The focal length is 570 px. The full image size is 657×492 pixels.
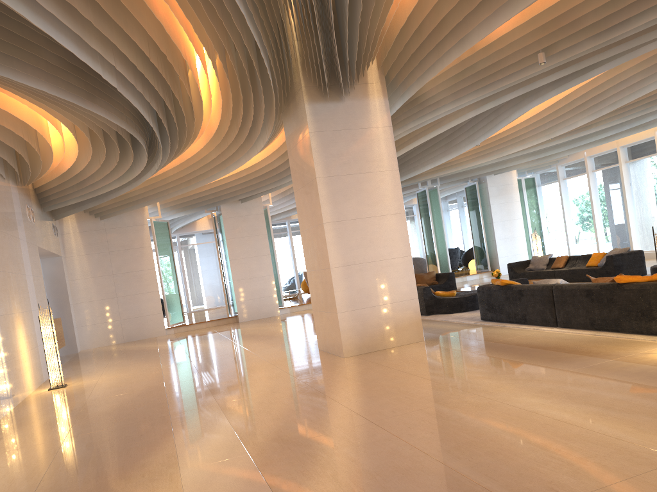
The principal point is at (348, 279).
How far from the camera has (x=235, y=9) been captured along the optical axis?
5.23m

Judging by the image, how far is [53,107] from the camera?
738 centimetres

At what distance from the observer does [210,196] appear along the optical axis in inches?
636

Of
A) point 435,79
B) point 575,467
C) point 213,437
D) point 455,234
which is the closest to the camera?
point 575,467

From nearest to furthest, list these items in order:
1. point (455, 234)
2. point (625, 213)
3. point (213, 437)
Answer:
point (213, 437) < point (625, 213) < point (455, 234)

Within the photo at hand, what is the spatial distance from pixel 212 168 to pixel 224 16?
22.9ft

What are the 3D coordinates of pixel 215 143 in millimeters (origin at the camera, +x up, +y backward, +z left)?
(2550, -10681, 2484)

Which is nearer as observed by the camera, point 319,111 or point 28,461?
point 28,461

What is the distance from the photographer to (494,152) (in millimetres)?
15573

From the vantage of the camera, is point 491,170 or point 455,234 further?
point 455,234

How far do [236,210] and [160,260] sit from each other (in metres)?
2.64

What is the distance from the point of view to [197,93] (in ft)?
30.7

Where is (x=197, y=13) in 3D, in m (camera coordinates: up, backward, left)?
(2.56, -5.48, 1.45)

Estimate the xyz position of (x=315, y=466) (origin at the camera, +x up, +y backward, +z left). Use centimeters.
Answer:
(-124, -376, 21)

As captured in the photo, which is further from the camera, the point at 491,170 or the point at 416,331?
the point at 491,170

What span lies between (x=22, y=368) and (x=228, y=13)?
20.9 feet

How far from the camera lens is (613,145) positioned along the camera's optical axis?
17525mm

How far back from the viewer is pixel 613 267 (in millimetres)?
12033

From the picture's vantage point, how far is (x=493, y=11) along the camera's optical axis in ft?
18.9

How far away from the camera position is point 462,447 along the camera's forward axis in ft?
12.1

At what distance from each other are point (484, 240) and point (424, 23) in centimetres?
1418

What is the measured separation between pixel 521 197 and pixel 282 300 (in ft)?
31.8

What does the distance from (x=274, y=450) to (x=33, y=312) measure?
7.92m
